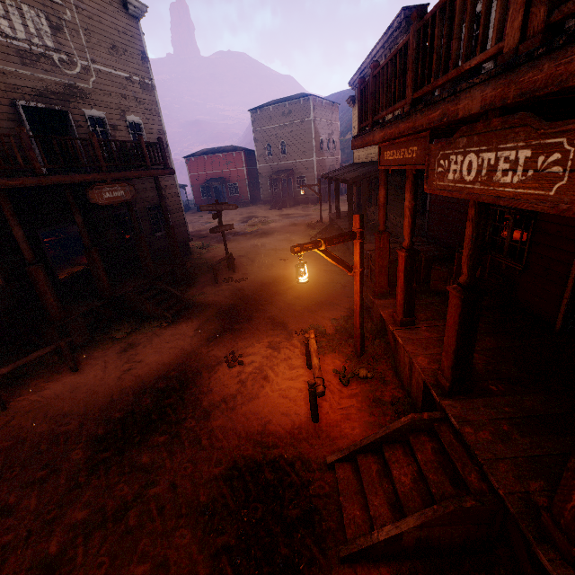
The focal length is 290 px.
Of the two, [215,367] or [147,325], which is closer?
[215,367]

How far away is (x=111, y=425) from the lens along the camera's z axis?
5.77 meters

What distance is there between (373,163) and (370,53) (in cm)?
494

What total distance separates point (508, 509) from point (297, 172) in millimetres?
35004

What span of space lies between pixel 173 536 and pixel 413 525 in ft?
10.1

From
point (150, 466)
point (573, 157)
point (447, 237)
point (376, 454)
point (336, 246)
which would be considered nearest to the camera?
point (573, 157)

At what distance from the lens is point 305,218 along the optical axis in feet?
86.1

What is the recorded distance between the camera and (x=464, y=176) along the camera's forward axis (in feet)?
8.63

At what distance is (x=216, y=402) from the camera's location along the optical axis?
603cm

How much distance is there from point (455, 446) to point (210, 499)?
352cm

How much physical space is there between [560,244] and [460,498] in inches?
193

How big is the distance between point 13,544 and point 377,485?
5075mm

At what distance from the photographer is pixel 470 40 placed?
8.72 feet

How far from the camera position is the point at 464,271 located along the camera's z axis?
374 centimetres

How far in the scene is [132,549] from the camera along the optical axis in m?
3.77

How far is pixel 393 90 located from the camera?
176 inches

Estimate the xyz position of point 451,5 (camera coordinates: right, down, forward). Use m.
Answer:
(1.64, -2.81, 2.87)

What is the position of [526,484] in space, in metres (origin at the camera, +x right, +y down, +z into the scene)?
(2.55, 2.11, 3.07)

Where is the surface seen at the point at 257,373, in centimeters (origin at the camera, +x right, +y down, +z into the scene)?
(-71, 203, 680)

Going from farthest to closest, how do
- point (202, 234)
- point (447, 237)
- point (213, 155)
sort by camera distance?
point (213, 155) → point (202, 234) → point (447, 237)

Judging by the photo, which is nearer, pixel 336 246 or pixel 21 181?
pixel 21 181

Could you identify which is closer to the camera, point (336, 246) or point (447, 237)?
point (447, 237)

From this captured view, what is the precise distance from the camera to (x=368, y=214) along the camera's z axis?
17.5m
